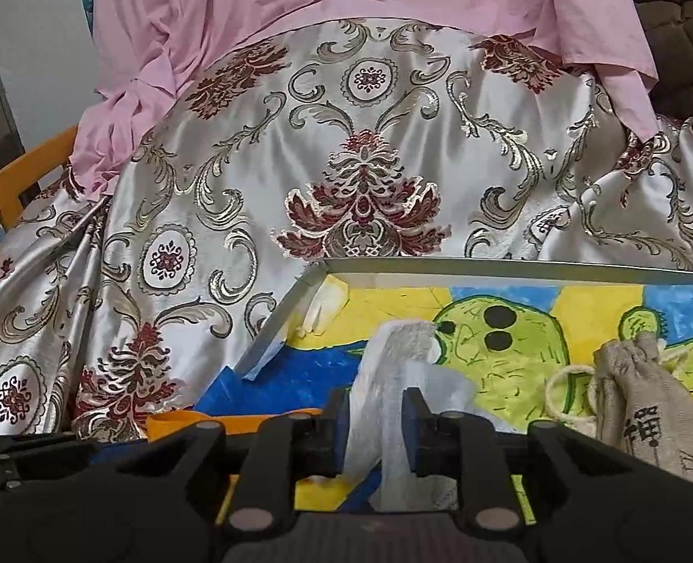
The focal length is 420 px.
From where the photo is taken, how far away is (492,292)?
0.318 m

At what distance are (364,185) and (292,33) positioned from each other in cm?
29.9

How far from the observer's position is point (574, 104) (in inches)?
15.14

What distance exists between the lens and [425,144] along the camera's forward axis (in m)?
0.396

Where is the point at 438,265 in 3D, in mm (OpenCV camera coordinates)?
(74, -13, 335)

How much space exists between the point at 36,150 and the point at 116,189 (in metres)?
0.303

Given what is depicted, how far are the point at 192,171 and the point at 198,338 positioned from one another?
0.200 m

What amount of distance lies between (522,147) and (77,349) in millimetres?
461

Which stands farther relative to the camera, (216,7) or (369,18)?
(216,7)

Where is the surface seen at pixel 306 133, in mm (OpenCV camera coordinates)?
(-44, -158, 428)

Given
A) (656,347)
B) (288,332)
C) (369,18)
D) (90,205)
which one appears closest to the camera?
(656,347)

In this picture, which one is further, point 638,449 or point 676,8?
point 676,8

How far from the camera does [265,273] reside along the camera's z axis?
1.329ft

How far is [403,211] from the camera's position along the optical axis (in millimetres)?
412

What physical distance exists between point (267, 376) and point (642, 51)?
22.73 inches

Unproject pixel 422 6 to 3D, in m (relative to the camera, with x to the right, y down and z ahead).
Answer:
(0.131, -0.514, 0.650)

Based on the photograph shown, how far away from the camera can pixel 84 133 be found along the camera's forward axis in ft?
2.093

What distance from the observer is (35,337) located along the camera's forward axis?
0.310 meters

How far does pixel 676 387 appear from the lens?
16.6 cm

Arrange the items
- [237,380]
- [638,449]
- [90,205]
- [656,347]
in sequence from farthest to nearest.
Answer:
[90,205] > [237,380] > [656,347] > [638,449]

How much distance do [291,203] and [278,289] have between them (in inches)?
3.56

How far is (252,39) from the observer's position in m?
0.583

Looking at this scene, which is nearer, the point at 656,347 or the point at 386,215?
the point at 656,347
